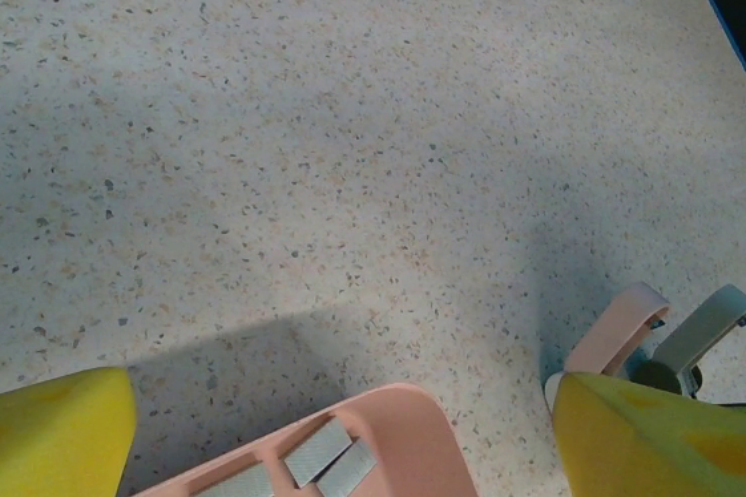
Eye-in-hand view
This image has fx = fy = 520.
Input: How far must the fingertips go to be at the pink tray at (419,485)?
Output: approx. 12.6 centimeters
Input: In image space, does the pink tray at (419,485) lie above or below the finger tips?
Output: below
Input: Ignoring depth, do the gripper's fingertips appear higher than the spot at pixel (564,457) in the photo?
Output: yes
